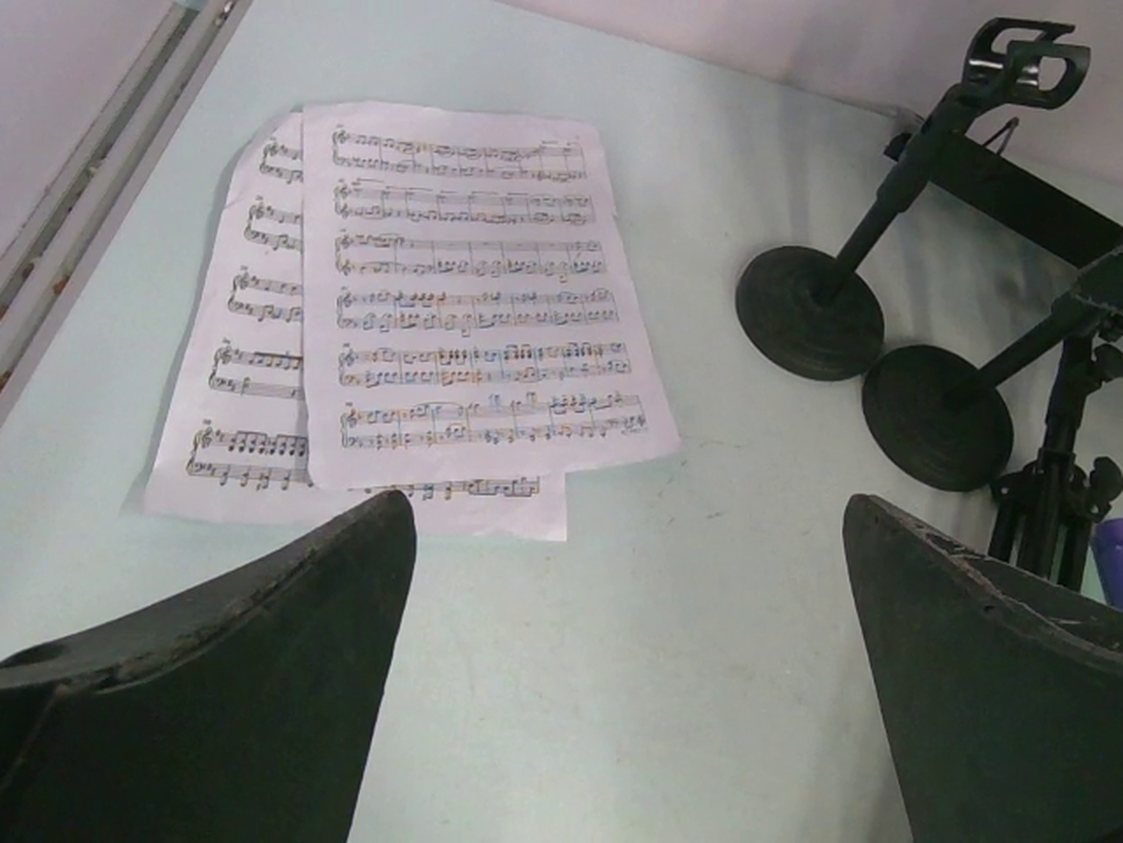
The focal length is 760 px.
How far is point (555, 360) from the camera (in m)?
0.474
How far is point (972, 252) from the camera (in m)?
0.640
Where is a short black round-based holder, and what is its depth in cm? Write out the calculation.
Pixel: (946, 438)
Endpoints: (882, 358), (992, 478)
Size in the image = √((992 − 882)² + (478 − 358)²) = 163 px
Real size ≈ 10.9 cm
Depth = focal length × real size ÷ size in the image = 760 × 10.9 ÷ 163 = 50.8 cm
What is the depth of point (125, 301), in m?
0.420
